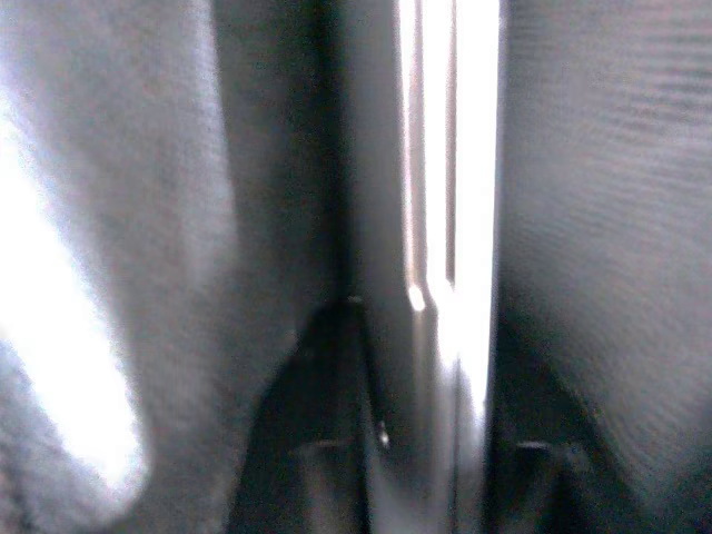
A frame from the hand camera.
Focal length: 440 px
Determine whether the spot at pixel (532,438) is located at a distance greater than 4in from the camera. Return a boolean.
false

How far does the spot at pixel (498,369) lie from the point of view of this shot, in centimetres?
about 6.6cm

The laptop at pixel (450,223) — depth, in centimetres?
about 5.8cm

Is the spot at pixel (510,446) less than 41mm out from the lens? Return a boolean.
false

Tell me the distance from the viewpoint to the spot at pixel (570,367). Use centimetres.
about 7.6cm

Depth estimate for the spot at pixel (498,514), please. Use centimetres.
about 6.0cm

